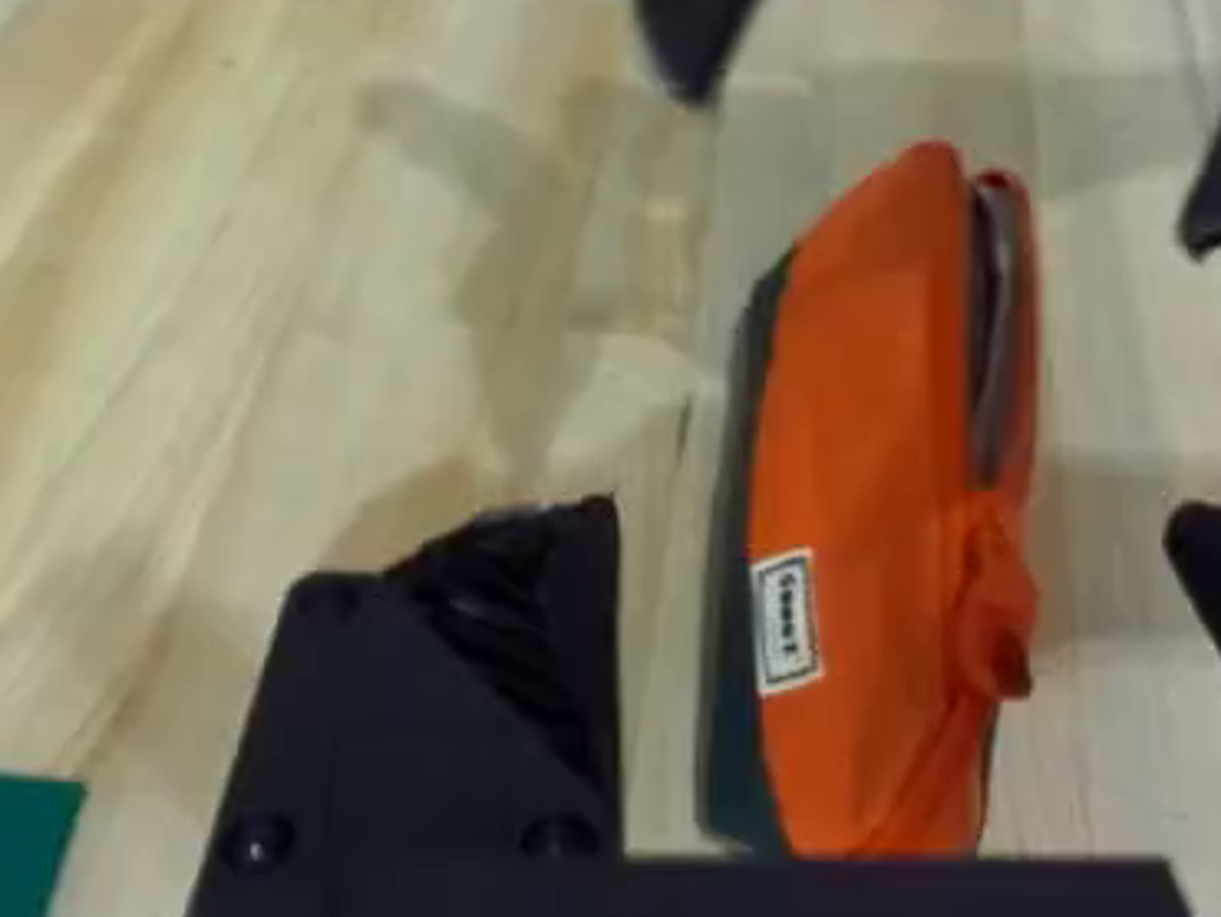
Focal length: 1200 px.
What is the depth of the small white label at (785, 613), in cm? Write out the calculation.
True size: about 3.6 cm
Opposite edges: (782, 557), (791, 688)
Size in pixels = sqrt((791 - 782)^2 + (688 - 557)^2) = 131 px
Depth = focal length * true size / size in pixels = 1200 * 3.6 / 131 = 33.0 cm
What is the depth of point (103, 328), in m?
0.384
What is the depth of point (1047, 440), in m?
0.431
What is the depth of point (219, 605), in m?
0.340
